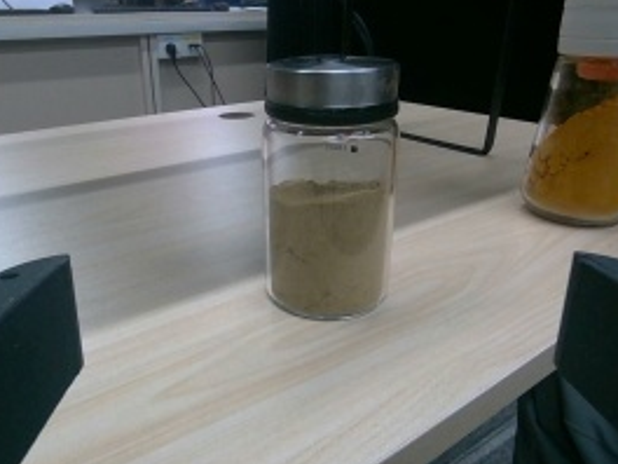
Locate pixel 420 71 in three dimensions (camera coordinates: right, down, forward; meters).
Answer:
(0.321, -0.468, 1.504)

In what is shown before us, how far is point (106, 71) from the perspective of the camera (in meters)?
1.676

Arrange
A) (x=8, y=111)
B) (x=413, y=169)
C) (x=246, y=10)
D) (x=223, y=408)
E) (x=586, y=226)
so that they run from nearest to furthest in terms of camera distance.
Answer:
(x=223, y=408)
(x=586, y=226)
(x=413, y=169)
(x=8, y=111)
(x=246, y=10)

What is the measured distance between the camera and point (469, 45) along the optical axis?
136.7 centimetres

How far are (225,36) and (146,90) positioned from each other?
393 mm

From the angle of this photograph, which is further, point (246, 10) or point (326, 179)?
point (246, 10)

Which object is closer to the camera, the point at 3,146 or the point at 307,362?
the point at 307,362

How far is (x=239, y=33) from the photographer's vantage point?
1.975m

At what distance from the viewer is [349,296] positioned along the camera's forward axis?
0.788 ft

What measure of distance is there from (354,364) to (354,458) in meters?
0.048

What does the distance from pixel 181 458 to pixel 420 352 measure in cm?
11.1

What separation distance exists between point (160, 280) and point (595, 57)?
298mm

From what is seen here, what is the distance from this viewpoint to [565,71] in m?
0.348

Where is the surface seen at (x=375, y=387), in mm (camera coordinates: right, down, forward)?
(26, 62, 204)

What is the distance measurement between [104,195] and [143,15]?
1578mm

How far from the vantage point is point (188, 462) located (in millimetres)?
166

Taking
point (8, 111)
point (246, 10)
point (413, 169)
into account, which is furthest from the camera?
point (246, 10)

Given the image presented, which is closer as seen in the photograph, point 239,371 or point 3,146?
point 239,371

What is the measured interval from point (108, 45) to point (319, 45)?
0.709 metres

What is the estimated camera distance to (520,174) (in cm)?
47.8

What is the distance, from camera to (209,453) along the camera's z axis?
0.557 feet

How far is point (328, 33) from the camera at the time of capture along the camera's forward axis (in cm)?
162.5

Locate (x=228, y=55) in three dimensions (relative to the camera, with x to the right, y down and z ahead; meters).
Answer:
(-0.319, -0.692, 1.967)
